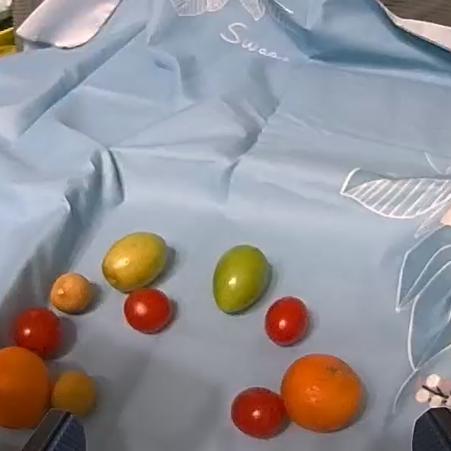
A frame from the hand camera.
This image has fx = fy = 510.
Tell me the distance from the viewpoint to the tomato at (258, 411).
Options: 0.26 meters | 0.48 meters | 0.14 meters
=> 0.26 meters
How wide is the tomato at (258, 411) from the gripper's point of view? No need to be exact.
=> 0.03 meters
